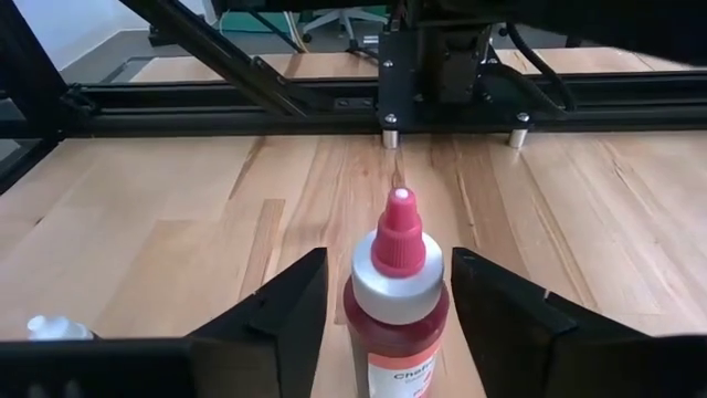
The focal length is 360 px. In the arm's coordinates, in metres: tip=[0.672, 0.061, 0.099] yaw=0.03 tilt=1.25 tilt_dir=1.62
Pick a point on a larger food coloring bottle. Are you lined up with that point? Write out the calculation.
Larger food coloring bottle: at (394, 315)
Where the gripper would land if it went straight down: (395, 262)
Gap right in the image ≈ -0.001 m
Gap up in the image ≈ -0.014 m
Image right, in the arm's axes = (cos(yaw), sin(yaw)) = (cos(0.03), sin(0.03)) = (1.000, 0.030)
Image up, in the arm's axes = (-sin(yaw), cos(yaw)) = (-0.030, 1.000)
Move = gap right × image right + gap up × image up = -0.001 × (1.000, 0.030) + (-0.014) × (-0.030, 1.000) = (-0.001, -0.014) m
Goal = tip + move = (0.672, 0.061) + (-0.001, -0.014) = (0.671, 0.047) m
Length of the move = √((-0.001)² + (-0.014)²) = 0.014 m
Lined up (within 0.02 m)? 0.014 < 0.02, so yes
